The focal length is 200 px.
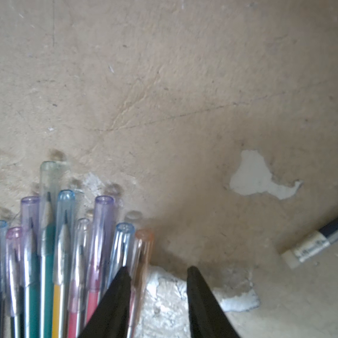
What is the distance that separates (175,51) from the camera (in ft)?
0.313

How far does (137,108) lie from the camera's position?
0.328 feet

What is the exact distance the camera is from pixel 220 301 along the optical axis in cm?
10.7

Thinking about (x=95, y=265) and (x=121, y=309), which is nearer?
(x=121, y=309)

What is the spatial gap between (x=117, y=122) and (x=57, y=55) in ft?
0.153

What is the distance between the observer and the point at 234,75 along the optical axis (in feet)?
0.309

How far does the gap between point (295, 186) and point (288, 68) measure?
0.050 metres

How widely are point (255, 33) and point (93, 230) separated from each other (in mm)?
118

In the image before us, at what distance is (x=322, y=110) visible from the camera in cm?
9.2

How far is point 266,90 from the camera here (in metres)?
0.094

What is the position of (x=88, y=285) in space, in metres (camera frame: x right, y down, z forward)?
(-0.044, 0.059, 0.106)

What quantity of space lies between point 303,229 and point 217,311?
0.058 m

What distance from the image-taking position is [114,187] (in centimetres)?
10.6

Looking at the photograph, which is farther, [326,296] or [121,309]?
[326,296]

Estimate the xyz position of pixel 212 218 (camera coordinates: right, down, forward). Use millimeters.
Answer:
(22, 23, 102)

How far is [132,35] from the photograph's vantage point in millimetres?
96
